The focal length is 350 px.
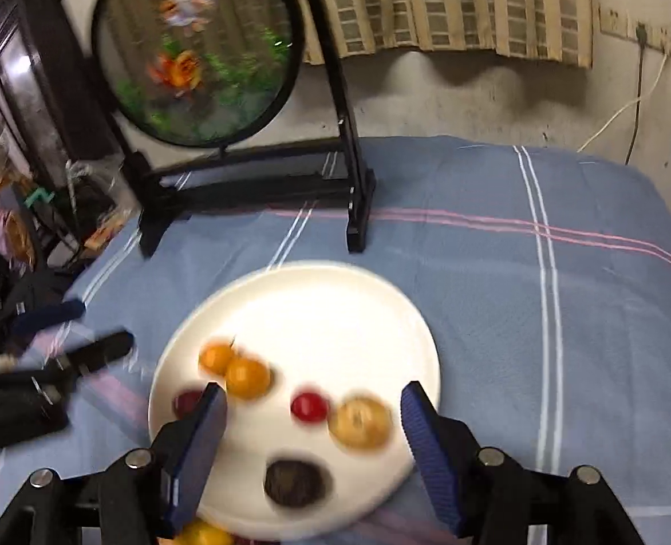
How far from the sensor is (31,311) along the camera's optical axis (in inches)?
6.39

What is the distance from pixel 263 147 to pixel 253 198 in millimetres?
79

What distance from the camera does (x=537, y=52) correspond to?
58.9 centimetres

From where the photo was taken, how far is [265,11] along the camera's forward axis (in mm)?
286

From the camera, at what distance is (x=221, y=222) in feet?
1.67

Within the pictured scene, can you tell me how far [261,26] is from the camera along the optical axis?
29.9 centimetres

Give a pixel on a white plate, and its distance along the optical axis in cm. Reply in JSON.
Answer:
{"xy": [320, 303], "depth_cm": 34.4}

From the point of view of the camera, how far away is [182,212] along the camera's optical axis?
20.56 inches

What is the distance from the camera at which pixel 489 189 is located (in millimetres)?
413

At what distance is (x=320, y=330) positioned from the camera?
0.33m

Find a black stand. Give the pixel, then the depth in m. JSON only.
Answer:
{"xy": [200, 45], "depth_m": 0.321}

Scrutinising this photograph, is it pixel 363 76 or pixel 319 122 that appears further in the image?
pixel 319 122

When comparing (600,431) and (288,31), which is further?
(288,31)

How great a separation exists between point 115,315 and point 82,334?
0.205 feet

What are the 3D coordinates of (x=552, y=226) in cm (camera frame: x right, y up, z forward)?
(24.8, 5.7, 34.6)

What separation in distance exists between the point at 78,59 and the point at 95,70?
0.130ft

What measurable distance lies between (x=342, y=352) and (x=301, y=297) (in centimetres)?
7.6

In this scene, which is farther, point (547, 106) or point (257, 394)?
point (547, 106)

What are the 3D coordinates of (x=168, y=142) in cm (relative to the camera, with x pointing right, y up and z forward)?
(-23.1, 18.7, 43.1)
